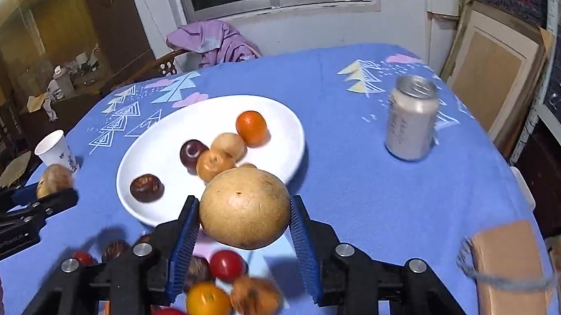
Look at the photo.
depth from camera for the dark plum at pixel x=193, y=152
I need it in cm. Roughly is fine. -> about 31 cm
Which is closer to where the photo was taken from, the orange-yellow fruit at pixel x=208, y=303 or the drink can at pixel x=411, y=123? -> the orange-yellow fruit
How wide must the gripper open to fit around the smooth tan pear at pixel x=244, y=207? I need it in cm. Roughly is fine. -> about 4 cm
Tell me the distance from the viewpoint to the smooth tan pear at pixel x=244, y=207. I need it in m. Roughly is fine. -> about 0.11 m
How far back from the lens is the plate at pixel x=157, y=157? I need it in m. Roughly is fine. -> about 0.38 m
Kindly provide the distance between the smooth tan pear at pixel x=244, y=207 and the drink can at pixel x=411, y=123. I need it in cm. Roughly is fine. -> about 23 cm
